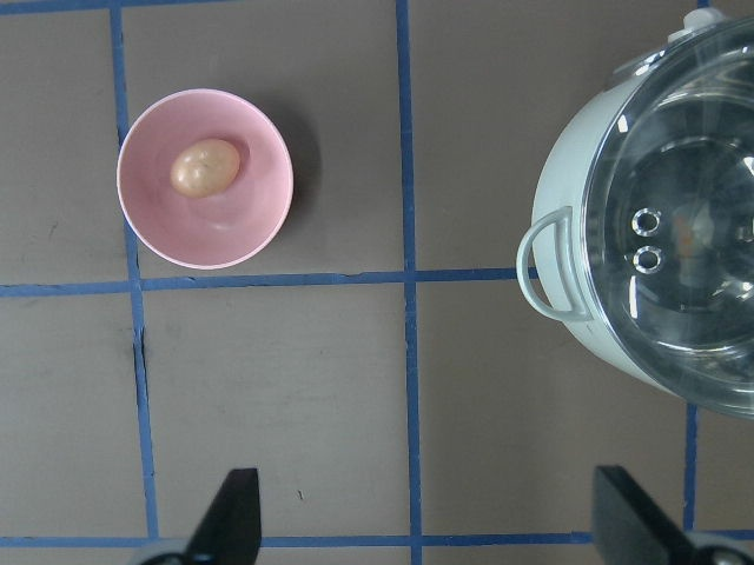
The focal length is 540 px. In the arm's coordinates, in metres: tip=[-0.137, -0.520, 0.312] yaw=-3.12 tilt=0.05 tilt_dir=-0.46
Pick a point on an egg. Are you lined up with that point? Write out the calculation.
Egg: pixel (206, 165)
Where the gripper would land: (411, 321)
Offset right in the picture ≈ -0.164 m
Offset up in the picture ≈ 0.132 m
Picture right, in the arm's axes = (cos(yaw), sin(yaw)) = (cos(-3.12), sin(-3.12)) = (-1.000, -0.022)
Picture up, in the arm's axes = (-sin(yaw), cos(yaw)) = (0.022, -1.000)
Move = offset right · picture right + offset up · picture up = -0.164 · (-1.000, -0.022) + 0.132 · (0.022, -1.000) = (0.167, -0.128) m
Target = tip + move = (-0.137, -0.520) + (0.167, -0.128) = (0.030, -0.648) m
Distance to move = √(0.167² + (-0.128)²) = 0.210 m
Lined up (within 0.02 m)? 0.210 ≥ 0.02, so no
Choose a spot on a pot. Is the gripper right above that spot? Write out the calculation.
Pot: pixel (566, 200)
Where the gripper would land: (411, 321)
Offset right in the picture ≈ 0.098 m
Offset up in the picture ≈ 0.094 m
Picture right, in the arm's axes = (cos(yaw), sin(yaw)) = (cos(-3.12), sin(-3.12)) = (-1.000, -0.022)
Picture up, in the arm's axes = (-sin(yaw), cos(yaw)) = (0.022, -1.000)
Move = offset right · picture right + offset up · picture up = 0.098 · (-1.000, -0.022) + 0.094 · (0.022, -1.000) = (-0.096, -0.096) m
Target = tip + move = (-0.137, -0.520) + (-0.096, -0.096) = (-0.233, -0.616) m
Distance to move = √((-0.096)² + (-0.096)²) = 0.136 m
Lined up (within 0.02 m)? 0.136 ≥ 0.02, so no
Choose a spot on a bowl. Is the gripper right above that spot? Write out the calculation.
Bowl: pixel (230, 236)
Where the gripper would land: (411, 321)
Offset right in the picture ≈ -0.151 m
Offset up in the picture ≈ 0.075 m
Picture right, in the arm's axes = (cos(yaw), sin(yaw)) = (cos(-3.12), sin(-3.12)) = (-1.000, -0.022)
Picture up, in the arm's axes = (-sin(yaw), cos(yaw)) = (0.022, -1.000)
Move = offset right · picture right + offset up · picture up = -0.151 · (-1.000, -0.022) + 0.075 · (0.022, -1.000) = (0.153, -0.072) m
Target = tip + move = (-0.137, -0.520) + (0.153, -0.072) = (0.016, -0.592) m
Distance to move = √(0.153² + (-0.072)²) = 0.169 m
Lined up (within 0.02 m)? 0.169 ≥ 0.02, so no
